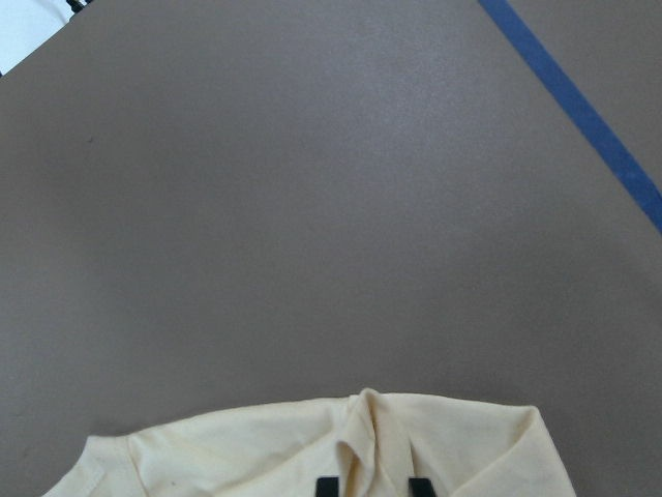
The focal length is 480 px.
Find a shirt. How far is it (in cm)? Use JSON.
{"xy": [370, 439], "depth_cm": 19.5}
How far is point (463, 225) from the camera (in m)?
0.21
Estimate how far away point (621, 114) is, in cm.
20.4
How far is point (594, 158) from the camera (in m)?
0.20
